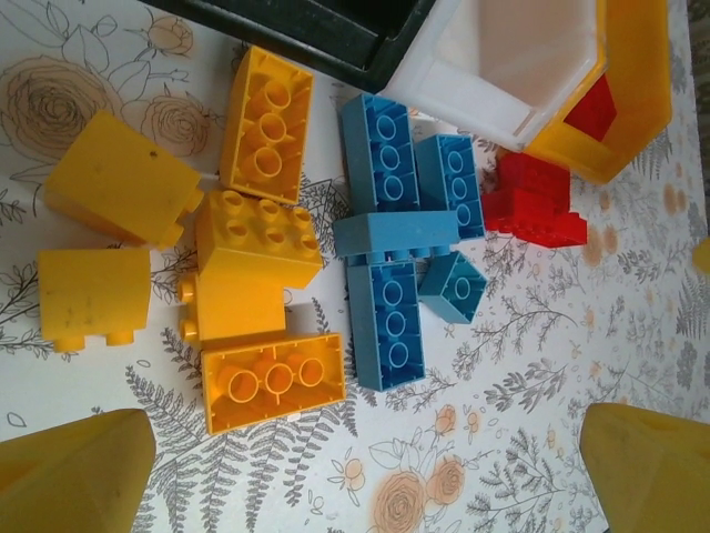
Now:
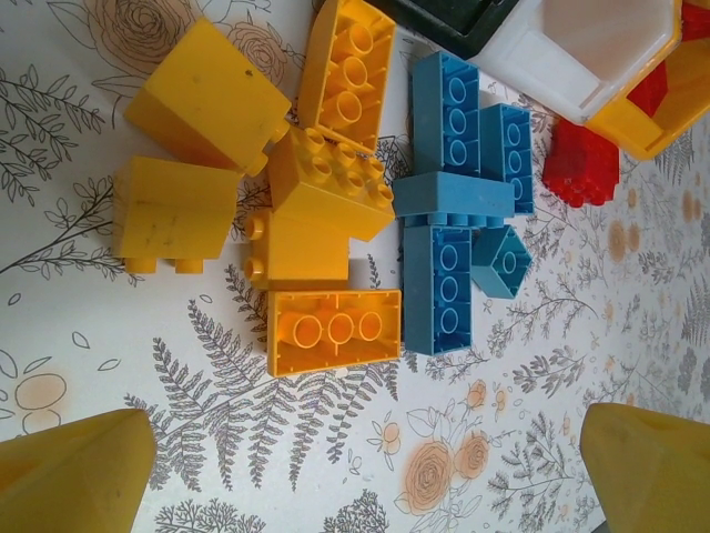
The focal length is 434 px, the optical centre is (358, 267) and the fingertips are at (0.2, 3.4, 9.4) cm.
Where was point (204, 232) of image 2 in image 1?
[123, 308]
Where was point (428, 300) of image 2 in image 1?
[373, 338]
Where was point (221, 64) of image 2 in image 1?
[122, 151]
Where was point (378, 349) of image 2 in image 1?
[323, 392]
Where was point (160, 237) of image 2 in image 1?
[79, 317]
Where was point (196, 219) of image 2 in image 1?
[112, 298]
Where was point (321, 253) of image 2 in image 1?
[254, 308]
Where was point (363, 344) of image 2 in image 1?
[305, 390]
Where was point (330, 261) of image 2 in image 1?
[264, 314]
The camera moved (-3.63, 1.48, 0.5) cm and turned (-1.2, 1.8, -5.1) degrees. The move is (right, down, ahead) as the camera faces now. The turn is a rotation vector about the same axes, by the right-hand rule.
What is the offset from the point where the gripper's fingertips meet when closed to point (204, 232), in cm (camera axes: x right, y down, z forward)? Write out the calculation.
Same point in image 1: (123, 308)
Lens distortion: small
With the camera's turn undone = (123, 308) rotated by (1.2, -1.8, 5.1) degrees = (103, 278)
Disparity in x = 103 - 204 = -101 px
Pixels from centre = 103 - 358 = -255 px
Depth = (focal length * move right - pixels from centre * move ahead) / disparity = (434 * (-3.63) - (-255) * 0.5) / (-101) = (-1575.42 - (-127.5)) / (-101) = -1447.92 / (-101) = 14.3 cm
Right of the camera = (x - centre x) * depth / focal length = (204 - 358) * 14.3 / 434 = -5.1 cm
Down from the camera = (y - centre y) * depth / focal length = (232 - 267) * 14.3 / 434 = -1.2 cm
Offset = (right, down, depth) - fingertips = (-5.1, -1.2, 14.3) - (0.2, 3.4, 9.4) = (-5.3, -4.6, 4.9) cm
If I closed now, would that point be between the fingertips? no
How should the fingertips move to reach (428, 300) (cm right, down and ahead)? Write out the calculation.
Same point in image 1: (373, 338)
Lens distortion: small
With the camera's turn undone = (373, 338) rotated by (1.2, -1.8, 5.1) degrees = (353, 329)
Disparity in x = 353 - 428 = -75 px
Pixels from centre = 353 - 358 = -5 px
Depth = (focal length * move right - pixels from centre * move ahead) / disparity = (434 * (-3.63) - (-5) * 0.5) / (-75) = (-1575.42 - (-2.5)) / (-75) = -1572.92 / (-75) = 21.0 cm
Right of the camera = (x - centre x) * depth / focal length = (428 - 358) * 21.0 / 434 = 3.4 cm
Down from the camera = (y - centre y) * depth / focal length = (300 - 267) * 21.0 / 434 = 1.6 cm
Offset = (right, down, depth) - fingertips = (3.4, 1.6, 21.0) - (0.2, 3.4, 9.4) = (3.2, -1.8, 11.6) cm
If I closed now, would that point be between the fingertips? no
